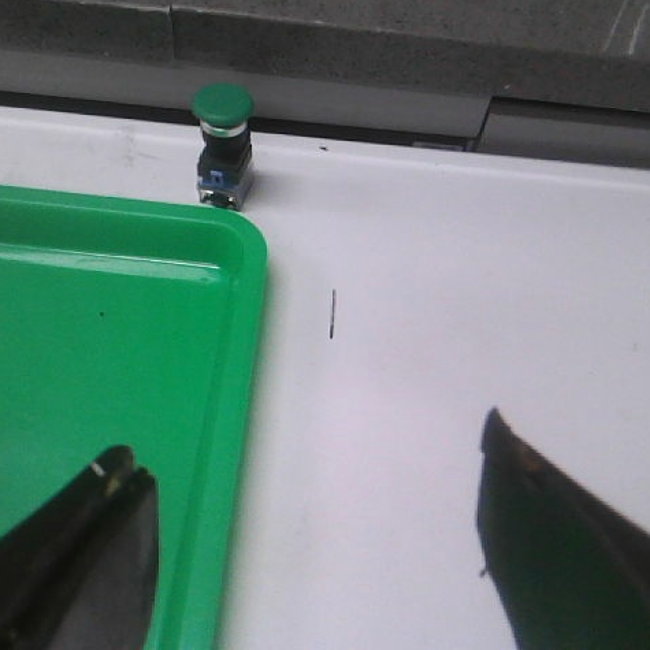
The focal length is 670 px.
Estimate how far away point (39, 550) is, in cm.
7.9
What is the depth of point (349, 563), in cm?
32.5
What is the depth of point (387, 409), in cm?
37.7
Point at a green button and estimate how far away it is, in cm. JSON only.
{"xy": [223, 106], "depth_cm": 41.6}
